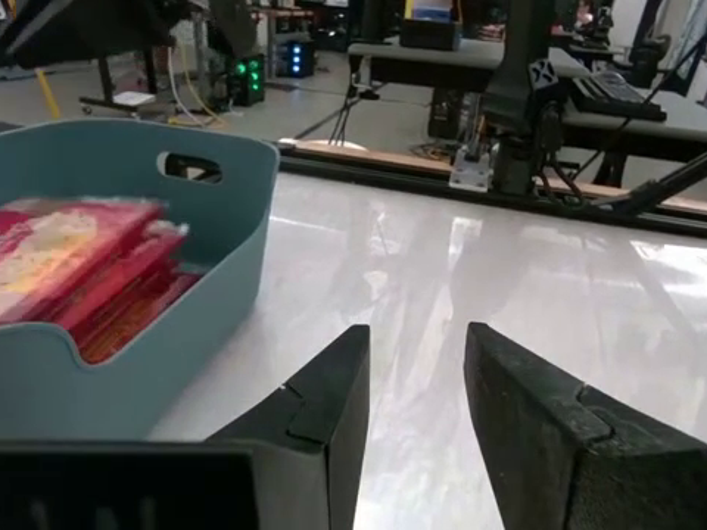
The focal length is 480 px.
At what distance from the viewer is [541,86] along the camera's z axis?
54.3 cm

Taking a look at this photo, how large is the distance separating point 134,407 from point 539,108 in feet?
1.745

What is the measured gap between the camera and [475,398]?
0.094 m

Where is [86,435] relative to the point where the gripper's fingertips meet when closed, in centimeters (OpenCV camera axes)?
(-13.3, 5.5, 10.5)

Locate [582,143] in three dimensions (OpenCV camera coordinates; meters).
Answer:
(0.436, -0.231, 0.888)

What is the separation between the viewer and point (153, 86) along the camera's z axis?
14.135ft

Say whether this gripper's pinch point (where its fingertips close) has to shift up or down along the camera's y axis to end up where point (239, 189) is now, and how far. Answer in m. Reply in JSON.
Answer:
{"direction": "up", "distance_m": 0.079}

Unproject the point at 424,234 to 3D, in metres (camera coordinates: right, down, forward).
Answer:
(0.079, -0.033, 0.522)

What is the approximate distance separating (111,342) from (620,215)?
57.4cm

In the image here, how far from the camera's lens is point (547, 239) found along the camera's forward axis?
531 millimetres

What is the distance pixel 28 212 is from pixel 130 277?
0.298ft

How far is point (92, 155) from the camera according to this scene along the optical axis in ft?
1.251

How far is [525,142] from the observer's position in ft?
1.947

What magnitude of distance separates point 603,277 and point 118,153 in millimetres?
453

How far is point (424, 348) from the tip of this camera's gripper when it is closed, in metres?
0.250

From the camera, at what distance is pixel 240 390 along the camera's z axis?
0.305m

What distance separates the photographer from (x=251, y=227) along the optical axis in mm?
382

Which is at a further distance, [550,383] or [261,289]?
[261,289]

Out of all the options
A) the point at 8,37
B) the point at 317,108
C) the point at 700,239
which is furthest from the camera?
the point at 317,108

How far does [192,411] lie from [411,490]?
0.448 ft

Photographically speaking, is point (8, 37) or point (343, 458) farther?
point (8, 37)

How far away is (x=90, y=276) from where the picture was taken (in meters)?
0.267

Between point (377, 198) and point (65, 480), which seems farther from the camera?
point (377, 198)

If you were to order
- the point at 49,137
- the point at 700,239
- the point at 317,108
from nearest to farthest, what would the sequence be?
the point at 49,137 → the point at 700,239 → the point at 317,108

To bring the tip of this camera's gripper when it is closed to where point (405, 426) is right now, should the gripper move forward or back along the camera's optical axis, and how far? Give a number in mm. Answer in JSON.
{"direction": "forward", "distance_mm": 178}

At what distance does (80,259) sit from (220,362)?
0.109 meters

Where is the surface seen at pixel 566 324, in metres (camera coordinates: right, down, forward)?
(0.177, 0.050, 0.387)
